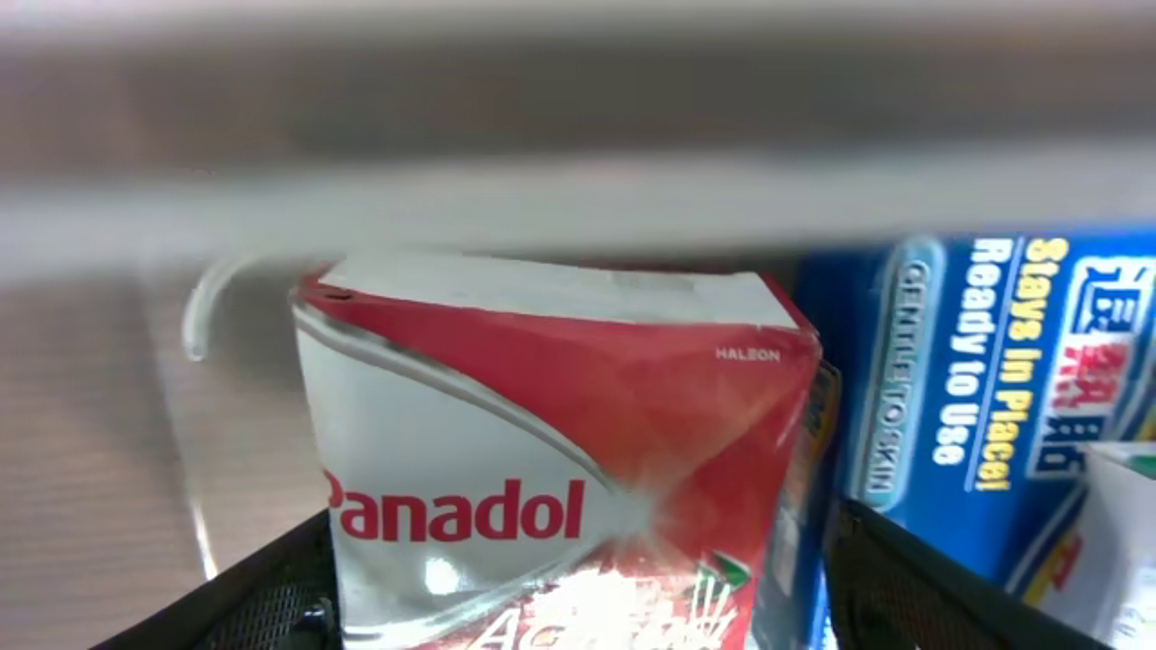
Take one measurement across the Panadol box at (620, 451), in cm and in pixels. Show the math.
True size ≈ 6.2 cm
Opposite edges: (320, 451), (793, 451)
Size in the image = 793 − 320 = 473 px
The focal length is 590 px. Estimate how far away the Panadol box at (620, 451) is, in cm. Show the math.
Distance = focal length × true size ÷ size in the image = 590 × 6.2 ÷ 473 = 7.7 cm
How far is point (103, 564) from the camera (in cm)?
12.5
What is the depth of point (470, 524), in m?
0.08
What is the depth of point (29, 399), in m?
0.12
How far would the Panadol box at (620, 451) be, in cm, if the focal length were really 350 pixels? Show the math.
Distance = focal length × true size ÷ size in the image = 350 × 6.2 ÷ 473 = 4.6 cm
